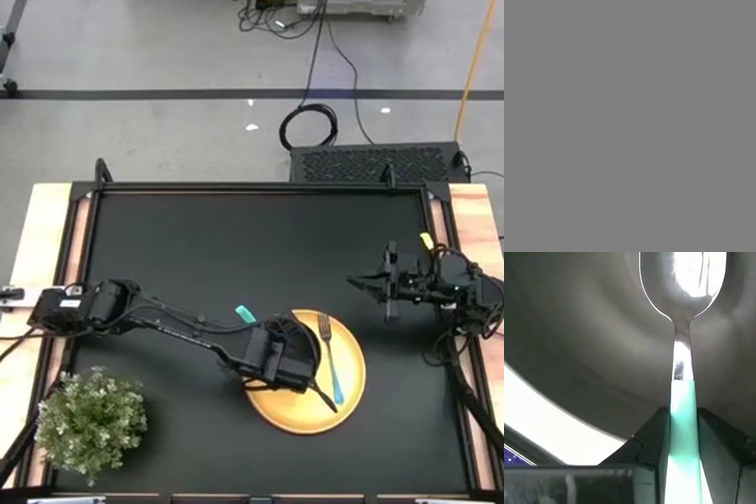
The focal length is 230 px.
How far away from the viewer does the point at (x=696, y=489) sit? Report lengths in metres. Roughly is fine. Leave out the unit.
0.09
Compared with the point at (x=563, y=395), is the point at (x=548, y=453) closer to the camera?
nope
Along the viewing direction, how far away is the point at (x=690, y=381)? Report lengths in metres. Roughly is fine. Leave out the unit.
0.10
